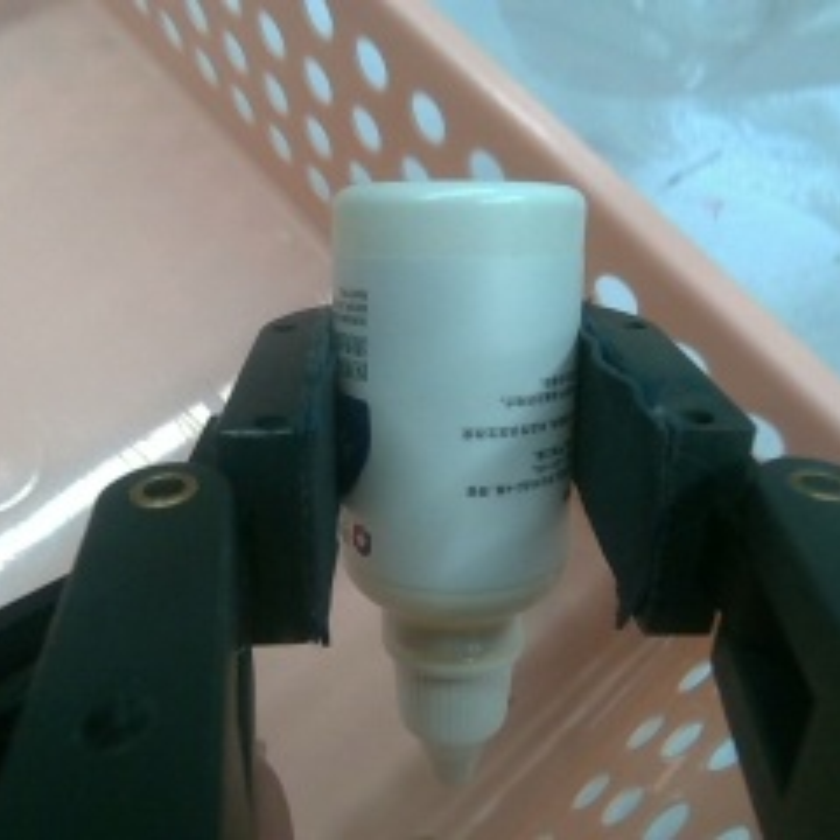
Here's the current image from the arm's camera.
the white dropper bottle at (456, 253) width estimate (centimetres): 3.0
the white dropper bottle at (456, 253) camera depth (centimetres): 9.1
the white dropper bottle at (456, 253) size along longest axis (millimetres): 83
